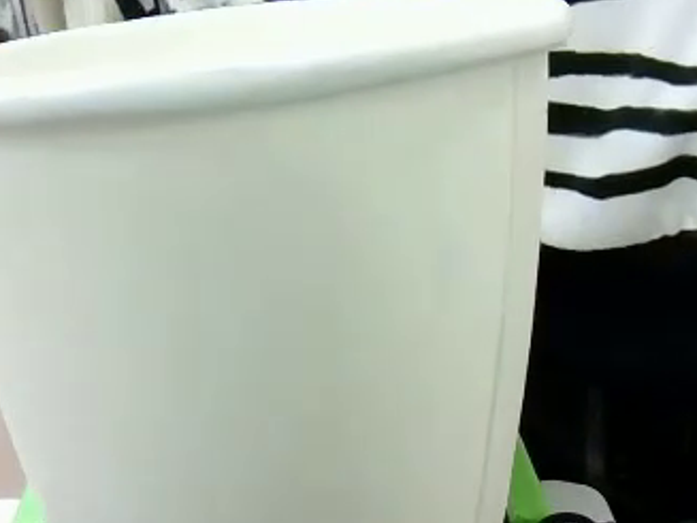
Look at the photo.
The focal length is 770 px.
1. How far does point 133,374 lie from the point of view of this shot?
68mm
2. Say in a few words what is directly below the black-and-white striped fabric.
A black area
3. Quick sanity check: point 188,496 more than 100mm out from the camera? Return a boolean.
false
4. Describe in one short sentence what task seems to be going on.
The gripper seems to be picking up or holding a white paper cup.
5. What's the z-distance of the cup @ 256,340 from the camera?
66mm
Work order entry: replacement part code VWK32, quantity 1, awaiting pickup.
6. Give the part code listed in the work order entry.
VWK32
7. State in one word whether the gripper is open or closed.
Open
